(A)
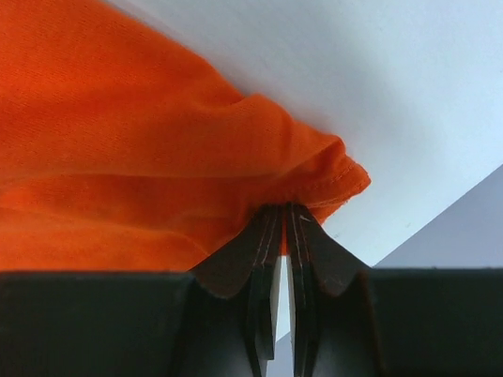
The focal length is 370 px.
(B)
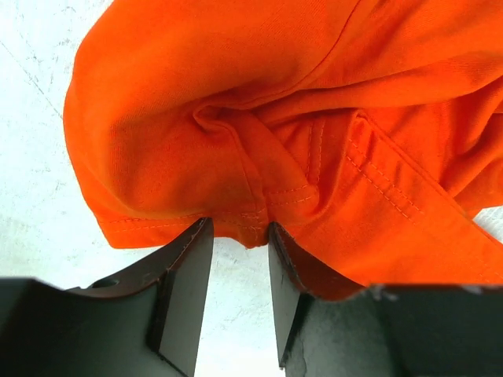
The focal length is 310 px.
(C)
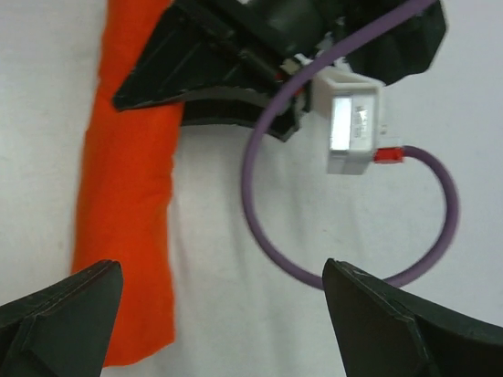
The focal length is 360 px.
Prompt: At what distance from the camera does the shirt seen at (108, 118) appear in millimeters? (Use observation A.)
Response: 92 mm.

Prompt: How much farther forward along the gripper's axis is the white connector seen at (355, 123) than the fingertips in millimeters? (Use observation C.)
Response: 82 mm along the approach axis.

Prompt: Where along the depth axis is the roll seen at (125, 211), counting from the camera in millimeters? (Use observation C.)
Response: Depth: 238 mm.

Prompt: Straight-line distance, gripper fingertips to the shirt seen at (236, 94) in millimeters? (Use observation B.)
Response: 62 mm in a straight line.

